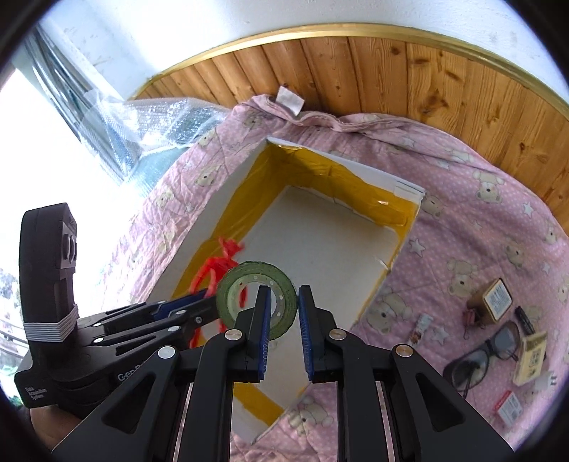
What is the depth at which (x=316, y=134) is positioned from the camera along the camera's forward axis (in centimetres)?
40.5

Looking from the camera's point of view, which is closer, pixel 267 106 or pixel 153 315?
pixel 153 315

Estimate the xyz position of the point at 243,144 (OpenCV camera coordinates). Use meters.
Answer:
(-0.088, -0.211, 0.473)

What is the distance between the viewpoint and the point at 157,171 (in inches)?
24.93

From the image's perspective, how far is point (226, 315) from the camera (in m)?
0.118

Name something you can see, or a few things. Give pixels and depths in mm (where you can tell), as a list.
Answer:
- yellow pack [531,359]
- small brown box [495,300]
- wooden wall panel [426,78]: 202 mm
- green tape roll [243,281]: 121 mm

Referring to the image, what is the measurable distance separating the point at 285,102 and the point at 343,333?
0.443 metres

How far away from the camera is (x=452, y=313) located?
214 millimetres

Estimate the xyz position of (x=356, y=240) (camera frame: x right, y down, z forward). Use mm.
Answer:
(109, 6, 306)

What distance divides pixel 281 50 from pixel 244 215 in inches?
12.70

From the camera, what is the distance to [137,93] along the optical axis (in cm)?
60.0

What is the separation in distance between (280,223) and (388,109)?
0.279 m

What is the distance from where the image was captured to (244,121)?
1.488 feet

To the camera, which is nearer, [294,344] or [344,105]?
[294,344]

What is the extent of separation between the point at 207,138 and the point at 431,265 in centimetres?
52.9

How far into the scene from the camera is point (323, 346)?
73 mm

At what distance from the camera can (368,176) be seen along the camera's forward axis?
22.6 cm

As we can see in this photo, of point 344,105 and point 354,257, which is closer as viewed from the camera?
point 354,257
